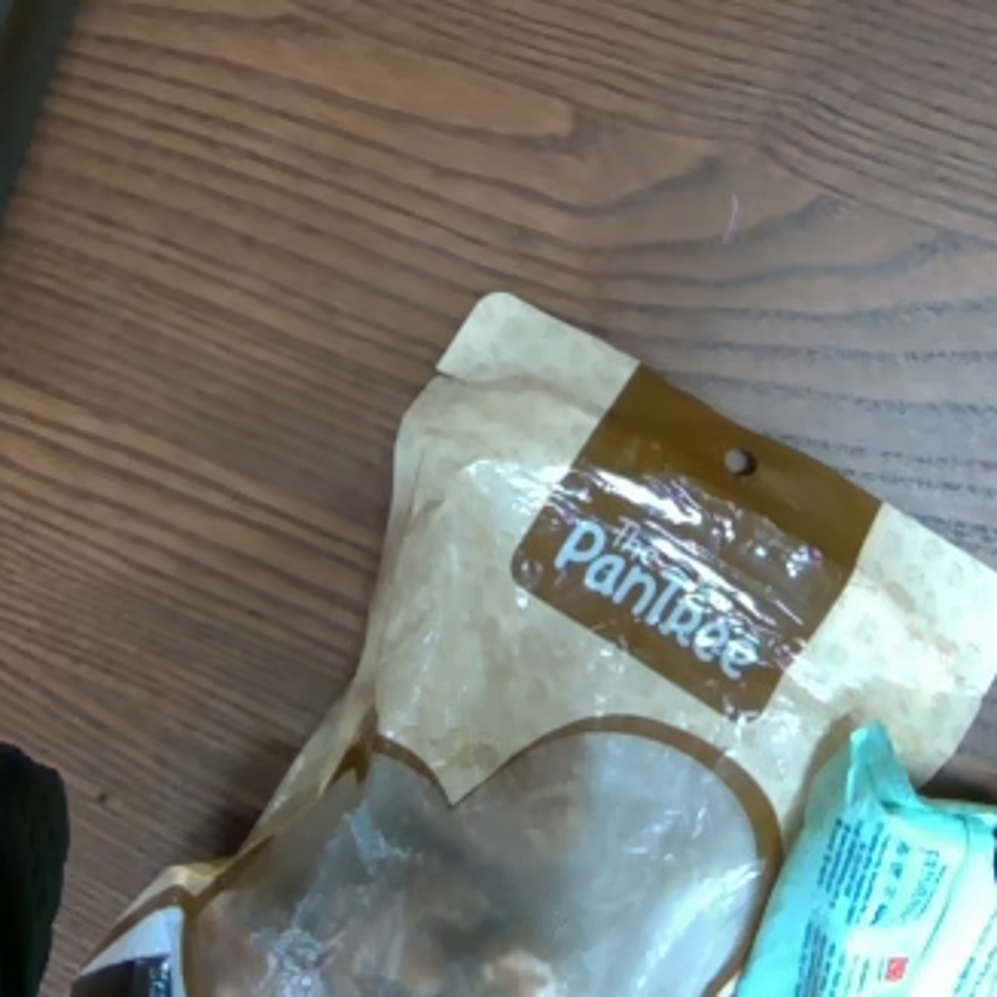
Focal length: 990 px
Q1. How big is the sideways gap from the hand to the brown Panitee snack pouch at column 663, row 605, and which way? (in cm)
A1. 3.4 centimetres to the right

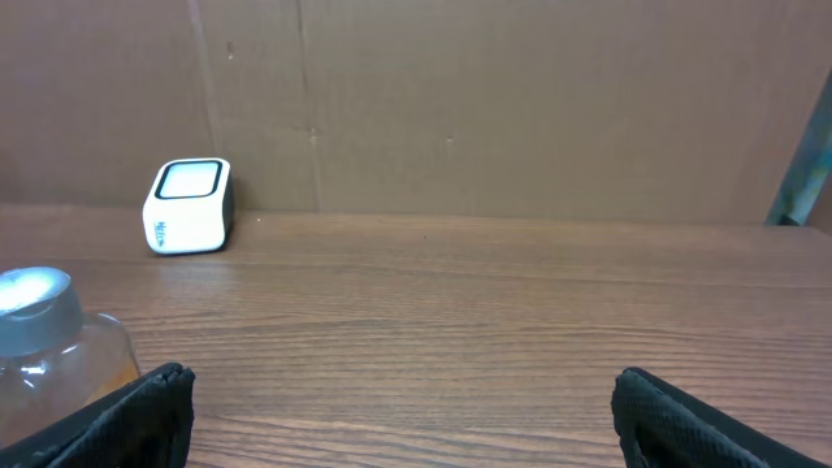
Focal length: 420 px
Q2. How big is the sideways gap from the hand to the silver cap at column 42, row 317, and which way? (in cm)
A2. 14.7 centimetres to the left

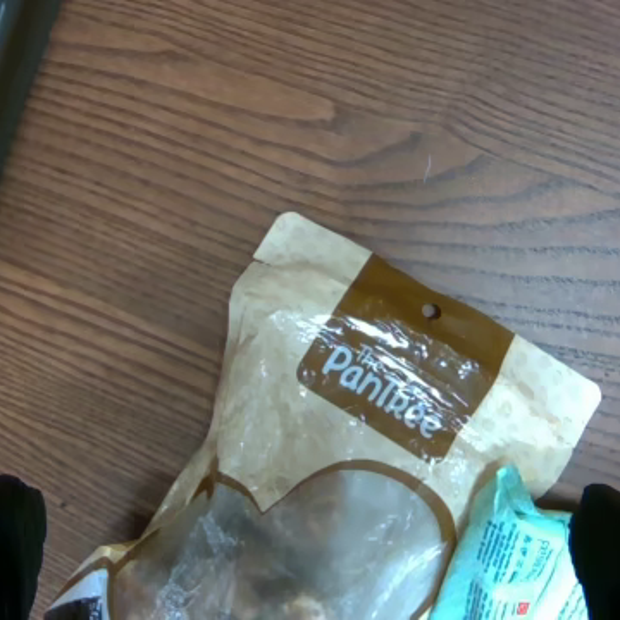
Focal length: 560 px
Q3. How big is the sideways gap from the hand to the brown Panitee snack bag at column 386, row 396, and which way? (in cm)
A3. 3.5 centimetres to the right

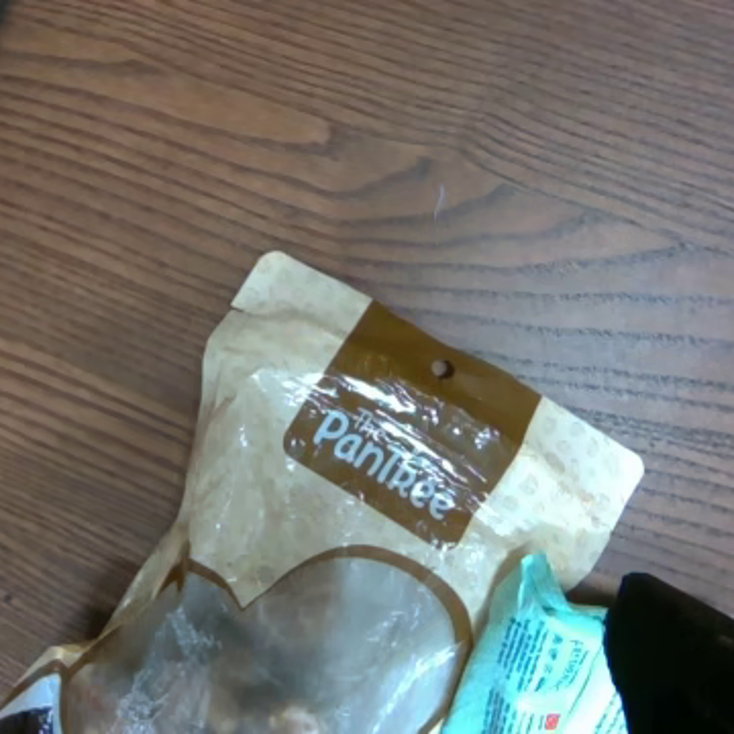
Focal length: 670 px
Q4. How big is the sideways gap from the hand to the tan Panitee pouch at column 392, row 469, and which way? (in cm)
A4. 3.6 centimetres to the right

